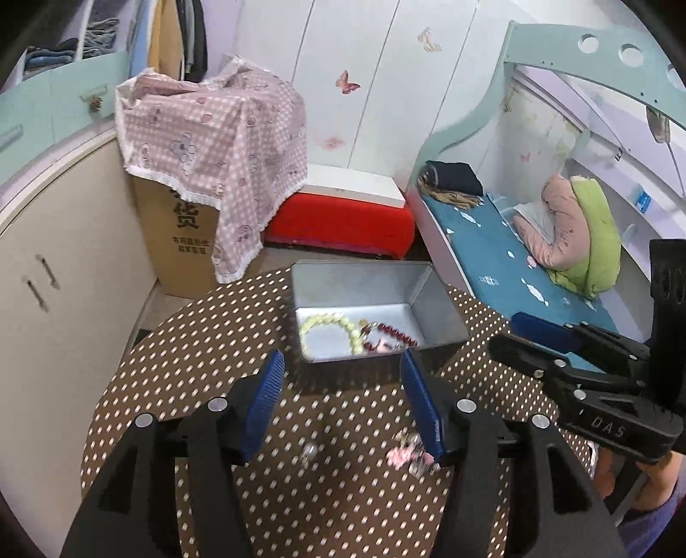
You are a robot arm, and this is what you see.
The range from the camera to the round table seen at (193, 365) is 8 inches.
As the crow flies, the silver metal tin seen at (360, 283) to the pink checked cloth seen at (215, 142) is 24 inches.
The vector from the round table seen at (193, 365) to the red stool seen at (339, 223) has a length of 45 inches.
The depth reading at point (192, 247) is 34 inches.
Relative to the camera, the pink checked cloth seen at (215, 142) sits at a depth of 22 inches.
